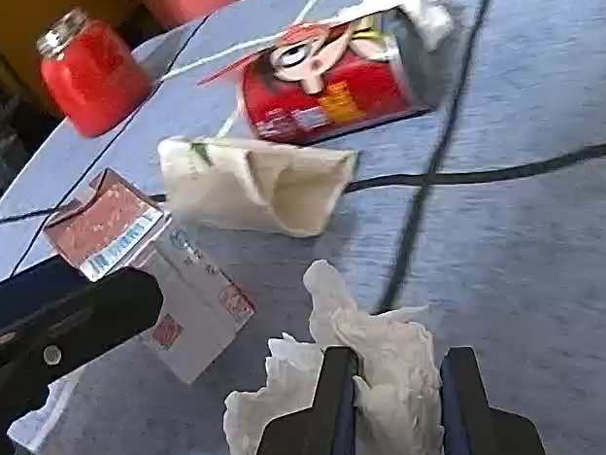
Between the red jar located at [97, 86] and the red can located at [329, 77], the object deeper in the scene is the red jar.
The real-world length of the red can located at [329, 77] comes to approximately 93mm.
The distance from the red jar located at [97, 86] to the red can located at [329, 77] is 305mm.
